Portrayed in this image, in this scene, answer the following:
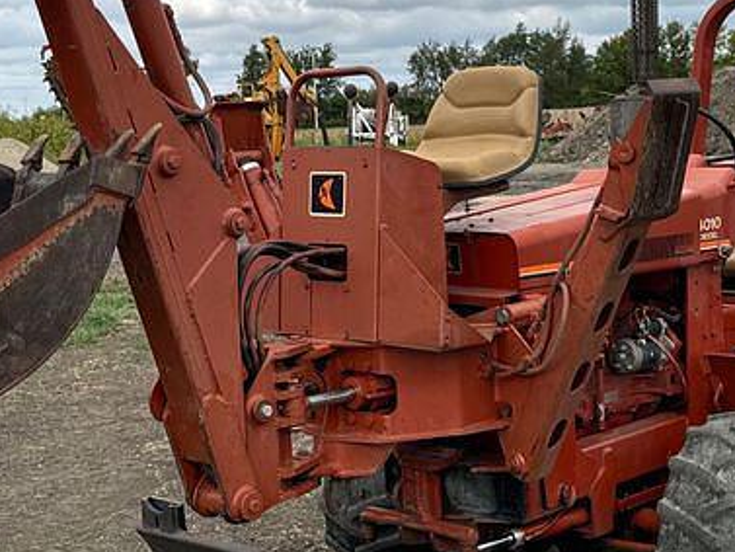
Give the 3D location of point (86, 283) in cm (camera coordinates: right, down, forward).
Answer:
(-75, 2, 377)

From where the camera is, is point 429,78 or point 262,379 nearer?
point 262,379

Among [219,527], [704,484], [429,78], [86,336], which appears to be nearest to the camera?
[704,484]

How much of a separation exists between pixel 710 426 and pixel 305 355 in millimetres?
1456

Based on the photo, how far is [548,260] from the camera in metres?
4.92

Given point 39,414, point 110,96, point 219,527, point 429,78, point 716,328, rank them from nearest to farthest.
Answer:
point 110,96
point 716,328
point 219,527
point 39,414
point 429,78

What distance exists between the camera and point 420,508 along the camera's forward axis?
4.95 metres

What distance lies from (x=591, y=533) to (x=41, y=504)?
3.46m

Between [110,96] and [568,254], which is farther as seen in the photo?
[568,254]

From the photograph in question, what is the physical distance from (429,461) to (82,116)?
1.74 metres

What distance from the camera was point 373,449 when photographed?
14.8ft

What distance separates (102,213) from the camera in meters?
3.81

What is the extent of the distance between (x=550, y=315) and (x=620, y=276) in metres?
0.29

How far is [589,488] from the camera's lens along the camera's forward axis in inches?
194

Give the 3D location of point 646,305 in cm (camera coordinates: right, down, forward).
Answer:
(108, 11, 546)

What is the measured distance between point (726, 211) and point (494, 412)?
1538mm

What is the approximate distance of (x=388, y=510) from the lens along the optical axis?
5.10 metres

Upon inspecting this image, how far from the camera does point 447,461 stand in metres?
4.80

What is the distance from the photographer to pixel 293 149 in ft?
15.4

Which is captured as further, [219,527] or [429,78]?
[429,78]

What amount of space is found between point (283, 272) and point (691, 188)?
6.22 feet

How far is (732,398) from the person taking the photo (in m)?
5.42

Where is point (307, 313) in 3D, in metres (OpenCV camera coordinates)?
(-0.20, 0.12, 4.57)
